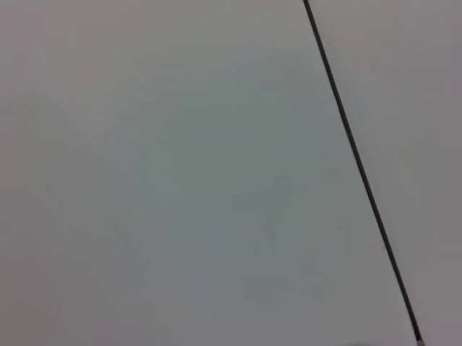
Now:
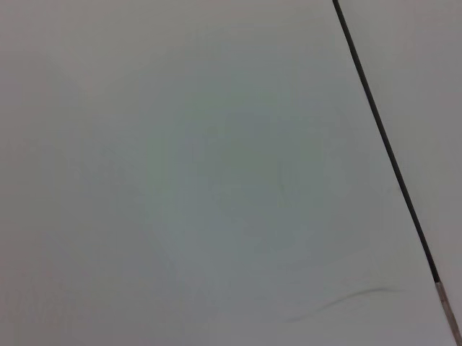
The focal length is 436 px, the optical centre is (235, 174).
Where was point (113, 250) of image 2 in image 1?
[105, 290]
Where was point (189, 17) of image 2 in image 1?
[188, 71]
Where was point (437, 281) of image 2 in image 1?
[419, 339]
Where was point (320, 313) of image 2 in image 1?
out of view
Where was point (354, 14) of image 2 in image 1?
[345, 78]
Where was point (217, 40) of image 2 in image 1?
[214, 94]
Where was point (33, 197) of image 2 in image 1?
[31, 233]
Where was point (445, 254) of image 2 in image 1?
[425, 313]
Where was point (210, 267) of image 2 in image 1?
[198, 312]
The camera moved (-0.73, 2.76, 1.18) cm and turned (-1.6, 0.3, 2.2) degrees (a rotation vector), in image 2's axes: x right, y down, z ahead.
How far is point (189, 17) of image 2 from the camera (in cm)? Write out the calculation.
In image 1: (188, 71)
Lens distortion: small
Corrected for the turn = (188, 71) rotated by (1.6, -0.3, -2.2) degrees = (181, 60)
Parallax in y = 60 - 17 = 43 px
Pixels from centre = 60 - 174 = -114 px
Depth = (focal length × move down - pixels from centre × move ahead) / parallax = (436 × 2.76 - (-114) × 1.18) / 43 = (1203.36 - (-134.52)) / 43 = 1337.88 / 43 = 31.1 cm
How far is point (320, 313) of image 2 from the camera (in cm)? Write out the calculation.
In image 1: out of view, so can't triangulate
Depth by eye ≈ 30.7 cm
